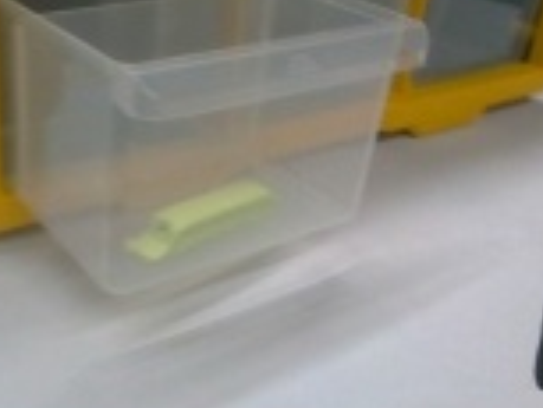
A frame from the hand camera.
Between point 452,271 and point 133,108, the nearer to the camera turns out to be point 133,108.
The segment joining point 1,62 and point 349,310 has a length of six inches.
From the viewpoint of this photo, point 349,310 is twelve inches away.
